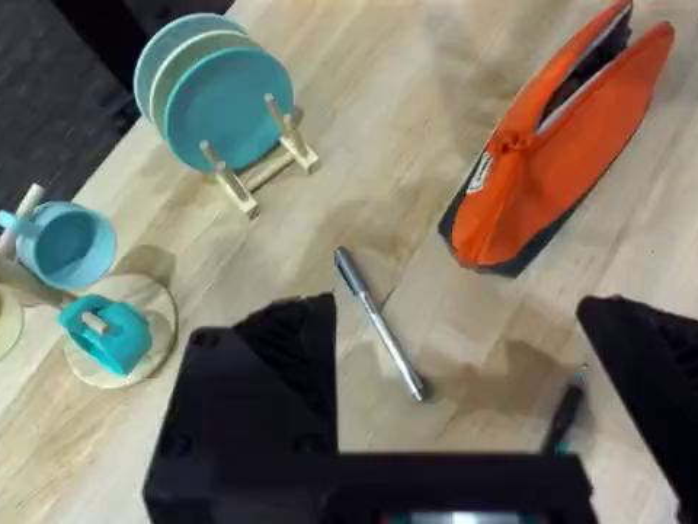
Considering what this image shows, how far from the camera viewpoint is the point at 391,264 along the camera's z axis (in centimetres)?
44.5

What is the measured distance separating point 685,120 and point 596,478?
303 mm

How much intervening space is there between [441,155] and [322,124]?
117 millimetres

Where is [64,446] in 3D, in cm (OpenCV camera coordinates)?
(-23.4, 15.2, 43.0)

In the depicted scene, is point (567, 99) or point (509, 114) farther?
point (509, 114)

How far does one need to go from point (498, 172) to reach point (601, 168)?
10.1cm

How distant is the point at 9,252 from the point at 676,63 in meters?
0.548

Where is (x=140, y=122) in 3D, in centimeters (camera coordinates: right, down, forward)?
(-21.1, -14.0, 53.2)

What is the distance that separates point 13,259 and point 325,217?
238 mm

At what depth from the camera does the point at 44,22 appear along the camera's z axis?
1826 mm

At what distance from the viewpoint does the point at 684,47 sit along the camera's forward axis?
47.7cm

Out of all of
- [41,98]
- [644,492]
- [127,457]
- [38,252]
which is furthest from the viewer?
[41,98]

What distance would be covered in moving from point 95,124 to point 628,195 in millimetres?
1622

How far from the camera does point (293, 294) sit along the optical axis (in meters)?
0.448

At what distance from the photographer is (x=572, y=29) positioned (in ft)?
1.635

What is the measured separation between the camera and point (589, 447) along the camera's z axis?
379 millimetres

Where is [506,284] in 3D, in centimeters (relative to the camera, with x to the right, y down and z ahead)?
(12.6, 1.8, 42.7)

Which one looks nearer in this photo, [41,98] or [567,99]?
[567,99]

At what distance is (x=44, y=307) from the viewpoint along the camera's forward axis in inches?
18.72

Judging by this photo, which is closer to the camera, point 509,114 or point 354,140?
point 509,114

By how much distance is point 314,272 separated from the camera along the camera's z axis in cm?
45.2

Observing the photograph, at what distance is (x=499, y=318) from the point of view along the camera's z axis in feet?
1.372

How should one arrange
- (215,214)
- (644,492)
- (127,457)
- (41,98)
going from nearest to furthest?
(644,492) → (127,457) → (215,214) → (41,98)
